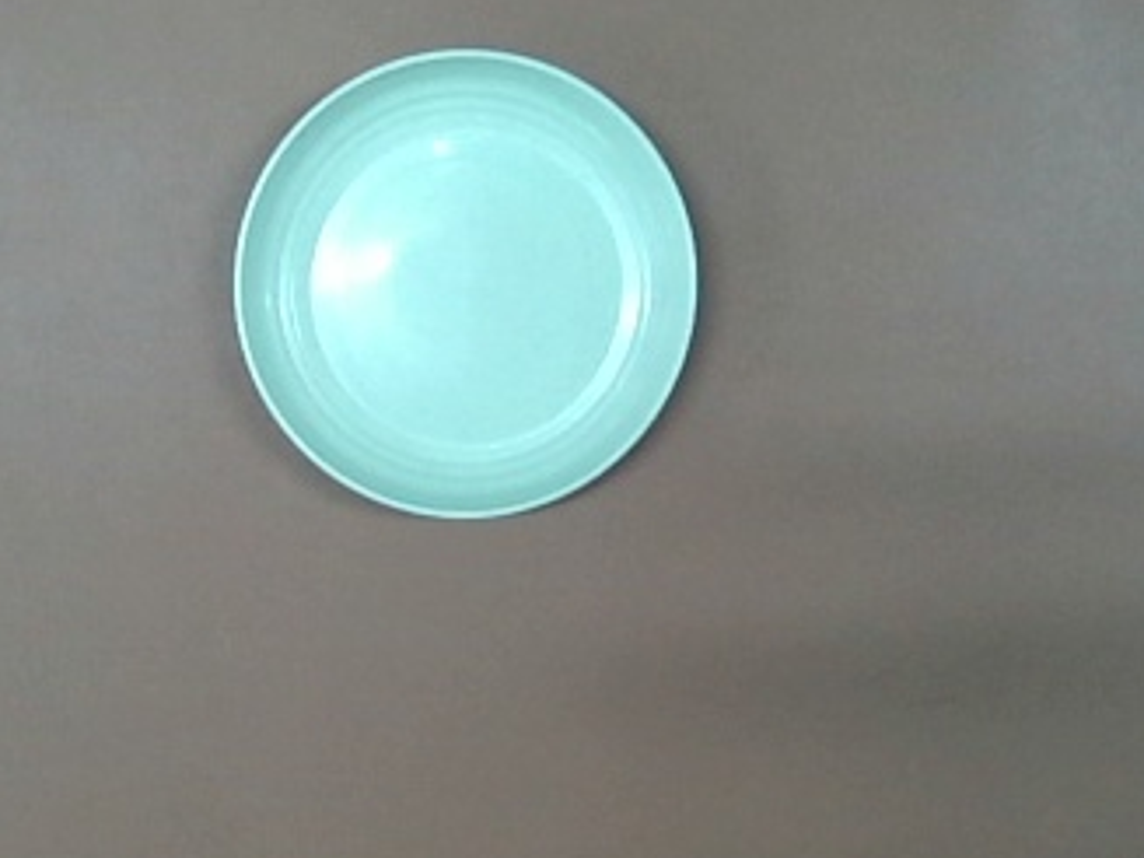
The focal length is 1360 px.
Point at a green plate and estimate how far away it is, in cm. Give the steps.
Position in the image: (470, 264)
Edges: (465, 50), (465, 516)
Apparent size = 516 - 50 = 466 px
True size ~ 19.9 cm
Distance = focal length * true size / apparent size = 1360 * 19.9 / 466 = 58.1 cm
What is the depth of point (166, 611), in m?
0.64
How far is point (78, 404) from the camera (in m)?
0.62
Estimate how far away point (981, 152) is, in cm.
59.5
